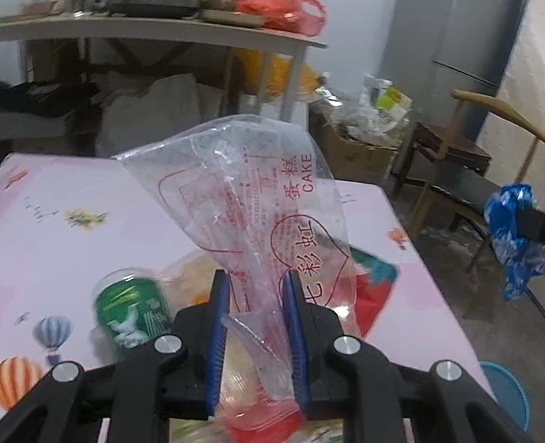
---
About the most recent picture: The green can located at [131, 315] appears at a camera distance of 241 millimeters.
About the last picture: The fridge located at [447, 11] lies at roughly 1309 millimeters from the camera.
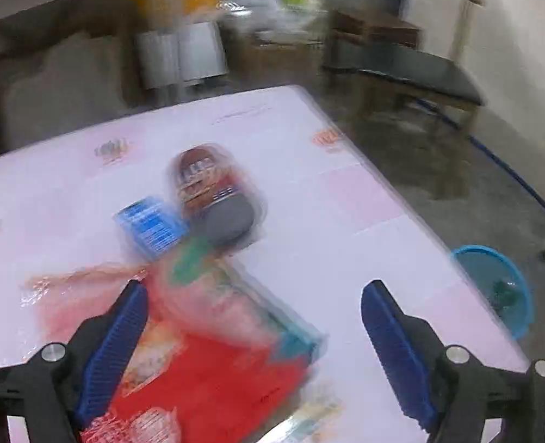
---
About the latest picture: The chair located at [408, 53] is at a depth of 987 millimeters.
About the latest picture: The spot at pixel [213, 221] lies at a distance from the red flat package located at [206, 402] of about 159 millimeters.
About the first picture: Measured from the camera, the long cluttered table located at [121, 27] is 648 millimeters away.
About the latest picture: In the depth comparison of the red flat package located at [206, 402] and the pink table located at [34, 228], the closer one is the red flat package.
